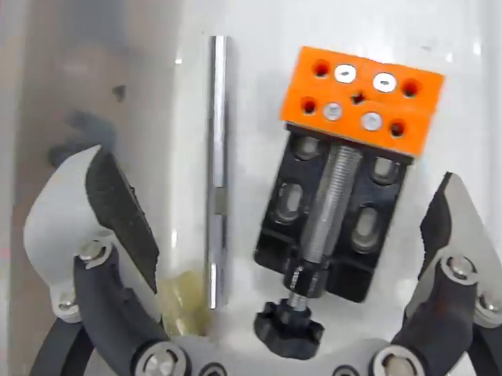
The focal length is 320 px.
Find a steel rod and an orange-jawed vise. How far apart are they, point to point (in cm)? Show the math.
Steel rod: pixel (217, 174), depth ~ 17.8 cm
Orange-jawed vise: pixel (359, 103), depth ~ 11.9 cm
Difference in the image plane ~ 7.0 cm
Depth difference = 17.8 - 11.9 = 5.9 cm
Distance = sqrt(difference in the image plane**2 + depth difference**2) = sqrt(7.0**2 + 5.9**2) = 9.2 cm
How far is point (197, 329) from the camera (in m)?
0.171
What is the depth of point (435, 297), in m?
0.075
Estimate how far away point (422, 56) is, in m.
0.161
